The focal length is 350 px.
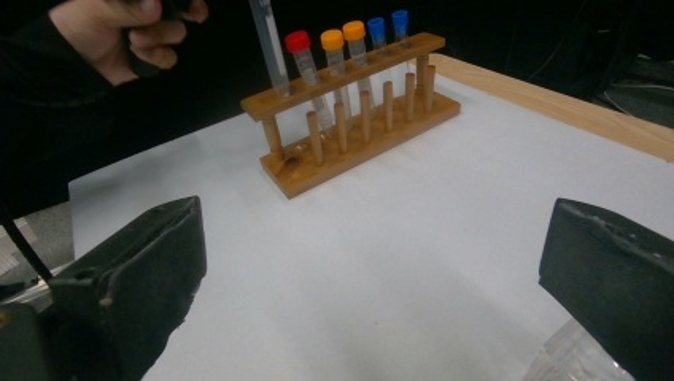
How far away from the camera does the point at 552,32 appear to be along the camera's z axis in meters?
1.257

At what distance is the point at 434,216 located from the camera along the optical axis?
0.305 metres

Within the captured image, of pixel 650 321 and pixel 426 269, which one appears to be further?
pixel 426 269

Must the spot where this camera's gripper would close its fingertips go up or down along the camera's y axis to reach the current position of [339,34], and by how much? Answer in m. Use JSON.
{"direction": "up", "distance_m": 0.153}

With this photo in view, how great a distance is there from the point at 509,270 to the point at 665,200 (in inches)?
6.19

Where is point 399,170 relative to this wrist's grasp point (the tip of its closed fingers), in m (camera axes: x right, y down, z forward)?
(0.057, -0.027, 0.246)

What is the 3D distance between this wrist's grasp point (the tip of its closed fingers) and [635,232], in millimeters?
67

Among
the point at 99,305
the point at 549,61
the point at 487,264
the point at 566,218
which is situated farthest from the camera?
the point at 549,61

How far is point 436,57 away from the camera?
608mm

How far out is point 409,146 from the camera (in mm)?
387

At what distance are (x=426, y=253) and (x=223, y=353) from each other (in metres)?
0.167

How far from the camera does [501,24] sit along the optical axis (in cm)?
133.1

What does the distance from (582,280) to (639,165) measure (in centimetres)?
34.2

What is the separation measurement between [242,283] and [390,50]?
0.289 meters

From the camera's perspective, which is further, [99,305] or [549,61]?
[549,61]

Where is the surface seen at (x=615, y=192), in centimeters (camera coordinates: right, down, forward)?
(24.5, 0.3, 30.0)

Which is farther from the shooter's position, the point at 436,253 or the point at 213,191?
the point at 213,191

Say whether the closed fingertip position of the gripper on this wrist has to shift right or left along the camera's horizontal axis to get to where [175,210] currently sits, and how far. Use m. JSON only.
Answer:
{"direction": "left", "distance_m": 0.046}

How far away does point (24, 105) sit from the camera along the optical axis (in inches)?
11.64

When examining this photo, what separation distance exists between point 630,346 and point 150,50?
35.7 cm

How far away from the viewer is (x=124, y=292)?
59 mm

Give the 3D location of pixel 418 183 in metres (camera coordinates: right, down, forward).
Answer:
(0.081, -0.006, 0.341)

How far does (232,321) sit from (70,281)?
0.217 metres

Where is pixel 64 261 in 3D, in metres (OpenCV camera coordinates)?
(-0.975, 0.256, 1.229)

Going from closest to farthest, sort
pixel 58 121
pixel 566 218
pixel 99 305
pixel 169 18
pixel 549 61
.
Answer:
pixel 99 305 → pixel 566 218 → pixel 169 18 → pixel 58 121 → pixel 549 61

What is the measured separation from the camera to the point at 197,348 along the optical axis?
0.240 metres

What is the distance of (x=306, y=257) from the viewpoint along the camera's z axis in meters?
0.288
